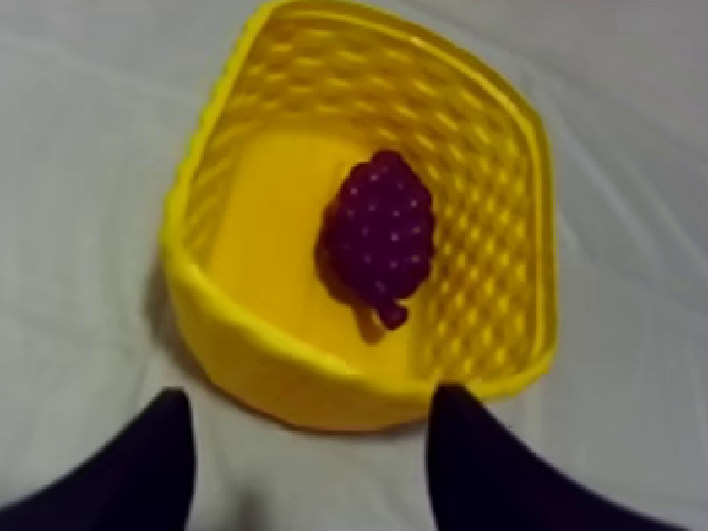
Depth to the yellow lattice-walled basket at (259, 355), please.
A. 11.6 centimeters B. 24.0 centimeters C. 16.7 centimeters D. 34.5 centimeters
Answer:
B.
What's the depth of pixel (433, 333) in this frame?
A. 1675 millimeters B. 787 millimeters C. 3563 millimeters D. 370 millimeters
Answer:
D.
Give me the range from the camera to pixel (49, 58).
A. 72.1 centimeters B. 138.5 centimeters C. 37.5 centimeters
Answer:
C.
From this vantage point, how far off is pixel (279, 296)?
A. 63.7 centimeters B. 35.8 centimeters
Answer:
B.
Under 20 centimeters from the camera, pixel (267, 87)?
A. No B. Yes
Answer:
A.
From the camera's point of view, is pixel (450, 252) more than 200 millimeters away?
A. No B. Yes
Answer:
B.
